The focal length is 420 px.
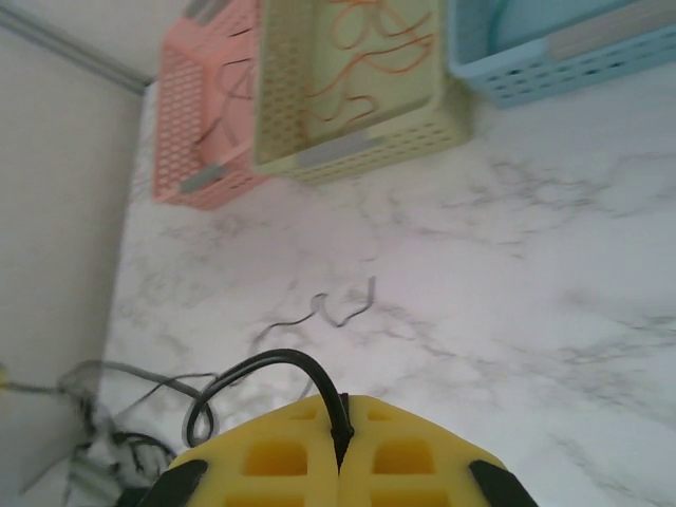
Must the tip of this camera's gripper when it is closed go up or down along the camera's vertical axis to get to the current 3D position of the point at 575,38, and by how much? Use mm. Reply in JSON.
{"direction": "up", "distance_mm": 166}

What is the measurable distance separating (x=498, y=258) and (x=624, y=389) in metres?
0.122

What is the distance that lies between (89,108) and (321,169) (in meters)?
0.651

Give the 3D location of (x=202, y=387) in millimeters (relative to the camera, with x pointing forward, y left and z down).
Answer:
(545, 178, 171)

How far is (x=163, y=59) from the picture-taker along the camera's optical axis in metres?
0.625

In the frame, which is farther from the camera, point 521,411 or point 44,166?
point 44,166

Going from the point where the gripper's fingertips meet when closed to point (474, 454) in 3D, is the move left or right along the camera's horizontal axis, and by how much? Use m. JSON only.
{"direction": "right", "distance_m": 0.021}

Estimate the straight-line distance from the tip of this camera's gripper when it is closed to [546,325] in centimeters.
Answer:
25.8

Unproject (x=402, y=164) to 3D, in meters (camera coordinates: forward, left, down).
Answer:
(0.409, -0.064, -0.091)

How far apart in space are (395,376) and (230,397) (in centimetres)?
23.5

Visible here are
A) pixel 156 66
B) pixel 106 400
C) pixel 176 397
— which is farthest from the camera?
pixel 156 66

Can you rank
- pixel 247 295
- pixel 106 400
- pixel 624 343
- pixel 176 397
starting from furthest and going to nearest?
pixel 106 400 → pixel 176 397 → pixel 247 295 → pixel 624 343

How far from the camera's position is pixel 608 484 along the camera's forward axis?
26.3 cm

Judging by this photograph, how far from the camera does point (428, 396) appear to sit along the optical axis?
348mm

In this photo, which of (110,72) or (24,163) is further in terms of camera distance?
(110,72)

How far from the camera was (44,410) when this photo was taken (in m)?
0.712

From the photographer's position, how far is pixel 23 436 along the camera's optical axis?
687mm

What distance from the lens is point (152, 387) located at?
621 mm

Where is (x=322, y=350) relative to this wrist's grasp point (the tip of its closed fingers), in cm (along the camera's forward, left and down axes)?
(33.6, 1.6, 6.1)

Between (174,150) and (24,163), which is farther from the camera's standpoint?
(24,163)

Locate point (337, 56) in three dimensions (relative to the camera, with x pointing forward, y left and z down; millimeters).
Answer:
(491, 1, -237)

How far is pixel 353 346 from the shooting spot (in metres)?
0.406

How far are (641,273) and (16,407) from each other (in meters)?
0.871

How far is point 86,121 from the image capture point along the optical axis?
0.810 m

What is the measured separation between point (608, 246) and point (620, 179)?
49 mm

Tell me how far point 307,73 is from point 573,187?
336mm

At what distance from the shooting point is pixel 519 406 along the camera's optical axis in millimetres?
304
